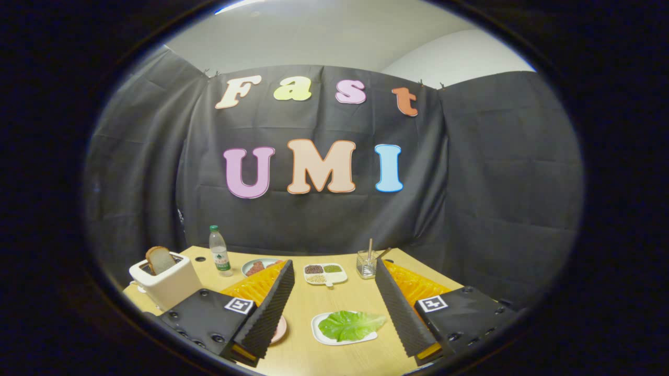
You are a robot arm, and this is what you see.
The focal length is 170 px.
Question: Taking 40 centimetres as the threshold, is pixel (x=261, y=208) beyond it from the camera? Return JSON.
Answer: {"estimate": true}

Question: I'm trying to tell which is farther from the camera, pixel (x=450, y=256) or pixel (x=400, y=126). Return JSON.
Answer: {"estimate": "pixel (x=400, y=126)"}

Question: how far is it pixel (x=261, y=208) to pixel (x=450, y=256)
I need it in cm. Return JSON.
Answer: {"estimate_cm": 118.4}

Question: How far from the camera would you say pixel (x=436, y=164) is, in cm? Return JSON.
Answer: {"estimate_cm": 96.5}

